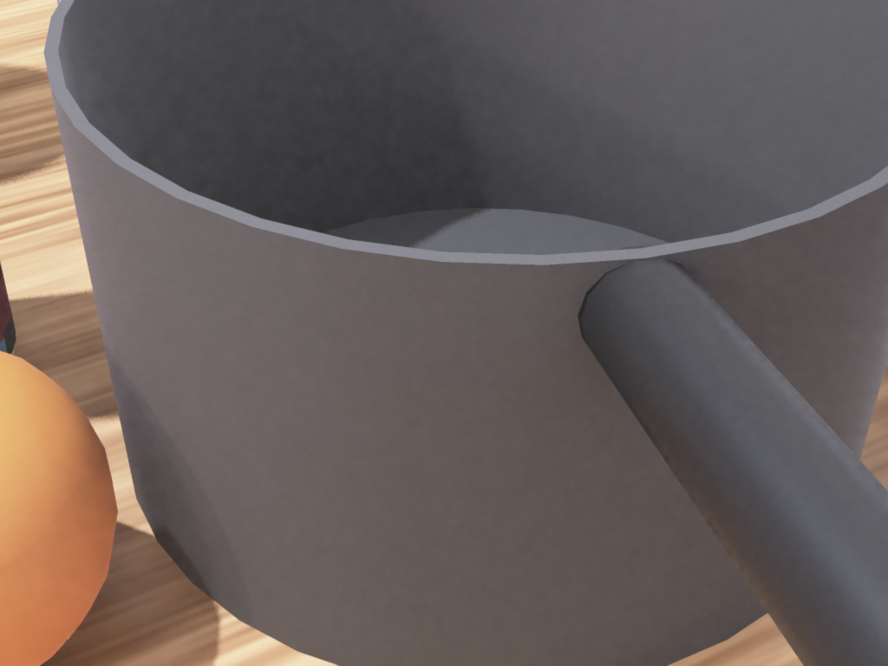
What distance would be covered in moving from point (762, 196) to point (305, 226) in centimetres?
13.9

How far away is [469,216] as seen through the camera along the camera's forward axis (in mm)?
460

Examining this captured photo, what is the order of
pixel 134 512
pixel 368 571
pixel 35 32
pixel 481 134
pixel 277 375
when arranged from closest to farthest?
pixel 277 375 → pixel 368 571 → pixel 134 512 → pixel 481 134 → pixel 35 32

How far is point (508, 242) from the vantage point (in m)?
0.448

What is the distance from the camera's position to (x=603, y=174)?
447mm

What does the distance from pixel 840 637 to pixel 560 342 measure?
99 mm

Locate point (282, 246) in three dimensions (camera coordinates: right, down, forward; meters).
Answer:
(-0.028, -0.015, 0.251)

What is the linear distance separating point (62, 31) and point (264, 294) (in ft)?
0.308

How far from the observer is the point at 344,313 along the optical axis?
255 millimetres

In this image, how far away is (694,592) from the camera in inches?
12.11

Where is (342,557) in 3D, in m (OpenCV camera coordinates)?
(-0.021, 0.046, 0.296)

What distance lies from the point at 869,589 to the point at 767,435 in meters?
0.033

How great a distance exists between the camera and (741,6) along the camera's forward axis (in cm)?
39.3

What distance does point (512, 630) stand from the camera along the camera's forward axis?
30.1cm

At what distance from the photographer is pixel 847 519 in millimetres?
174

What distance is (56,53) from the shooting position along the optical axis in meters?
0.304

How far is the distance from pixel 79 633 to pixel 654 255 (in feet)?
0.543

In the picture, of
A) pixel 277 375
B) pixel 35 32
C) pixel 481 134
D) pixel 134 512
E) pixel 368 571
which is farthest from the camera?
pixel 35 32

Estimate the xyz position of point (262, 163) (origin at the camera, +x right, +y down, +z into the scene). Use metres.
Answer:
(-0.053, -0.050, 0.423)

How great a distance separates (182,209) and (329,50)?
0.561 feet

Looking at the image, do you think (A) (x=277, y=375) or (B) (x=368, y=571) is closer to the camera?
(A) (x=277, y=375)

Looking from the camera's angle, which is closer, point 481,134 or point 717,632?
point 717,632

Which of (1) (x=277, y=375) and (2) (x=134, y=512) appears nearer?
(1) (x=277, y=375)
